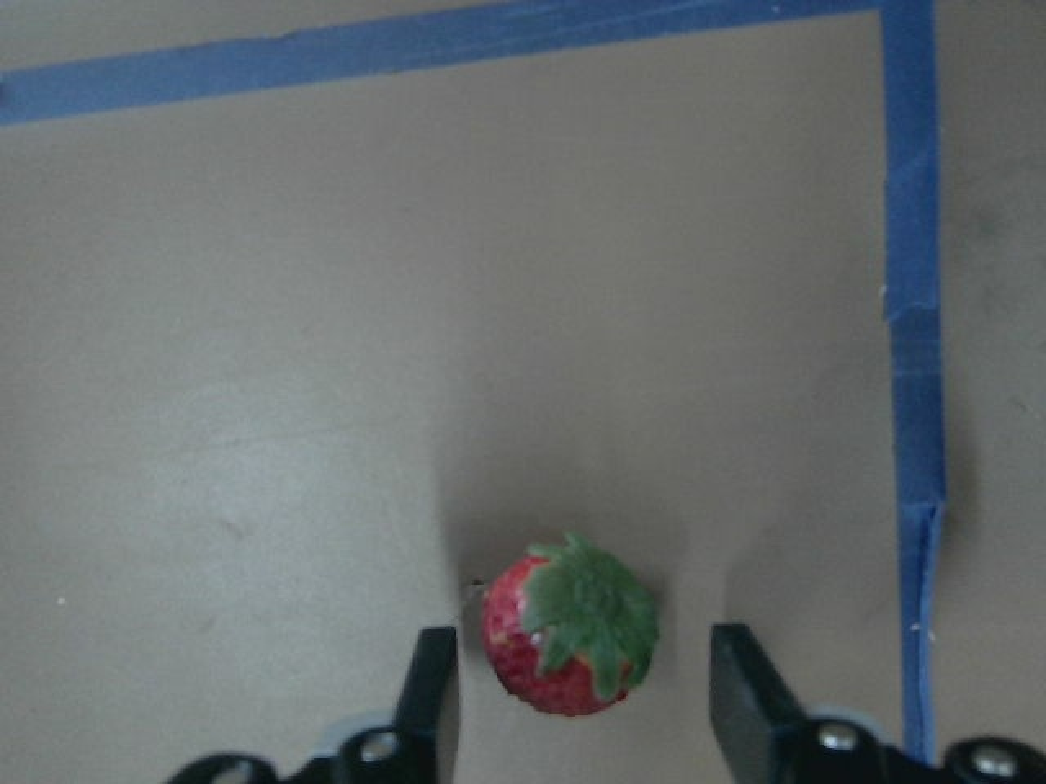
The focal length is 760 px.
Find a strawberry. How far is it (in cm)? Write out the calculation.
Location: (567, 616)
Opposite edges: (508, 570), (628, 690)
Span in the image = √((628 − 508)² + (690 − 570)²) = 170 px
Real span ≈ 3.1 cm
Depth = focal length × real span / span in the image = 760 × 3.1 / 170 = 13.9 cm
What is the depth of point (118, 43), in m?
0.148
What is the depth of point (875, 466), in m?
0.156
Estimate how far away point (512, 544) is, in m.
0.160
